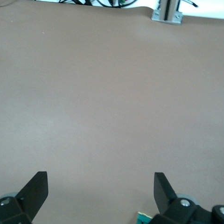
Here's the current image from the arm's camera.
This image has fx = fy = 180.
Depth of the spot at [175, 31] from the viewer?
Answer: Approx. 49.4 centimetres.
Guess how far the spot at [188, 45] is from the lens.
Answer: Approx. 47.4 centimetres.
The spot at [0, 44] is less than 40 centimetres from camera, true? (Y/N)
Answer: N.
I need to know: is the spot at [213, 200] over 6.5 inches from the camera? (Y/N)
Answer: Y.
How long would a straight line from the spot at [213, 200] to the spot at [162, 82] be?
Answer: Approx. 27.7 centimetres.
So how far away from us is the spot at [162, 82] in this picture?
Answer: Approx. 44.9 centimetres.
